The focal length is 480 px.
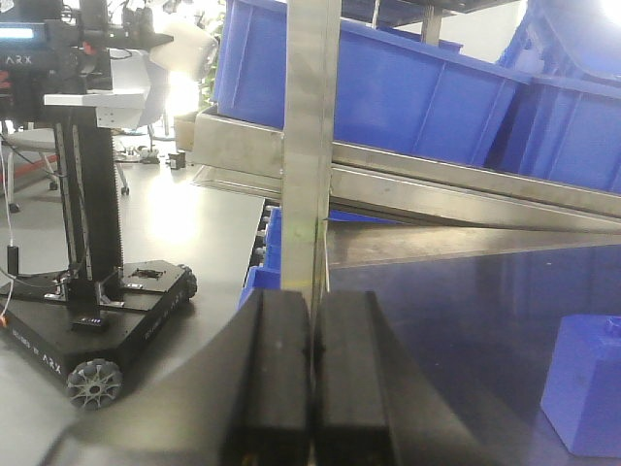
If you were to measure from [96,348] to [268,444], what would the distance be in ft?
4.50

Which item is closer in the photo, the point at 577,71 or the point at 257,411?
the point at 257,411

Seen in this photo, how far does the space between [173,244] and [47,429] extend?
1.28 m

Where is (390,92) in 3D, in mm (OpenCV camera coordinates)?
(140, -183, 735)

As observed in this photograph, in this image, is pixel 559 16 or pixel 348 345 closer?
pixel 348 345

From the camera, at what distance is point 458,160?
2.549 ft

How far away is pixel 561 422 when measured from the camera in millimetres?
283

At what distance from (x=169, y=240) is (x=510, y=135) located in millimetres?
1956

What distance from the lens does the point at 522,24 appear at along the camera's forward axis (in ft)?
2.85

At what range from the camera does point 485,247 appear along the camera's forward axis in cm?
60.2

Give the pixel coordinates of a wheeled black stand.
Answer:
[97,312]

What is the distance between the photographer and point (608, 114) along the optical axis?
70.8 cm

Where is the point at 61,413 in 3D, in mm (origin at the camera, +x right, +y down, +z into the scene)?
(-597, 505, 1215)

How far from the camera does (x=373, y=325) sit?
9.4 centimetres

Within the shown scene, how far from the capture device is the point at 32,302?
59.31 inches

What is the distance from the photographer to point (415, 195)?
675mm

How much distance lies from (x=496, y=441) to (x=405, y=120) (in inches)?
21.45
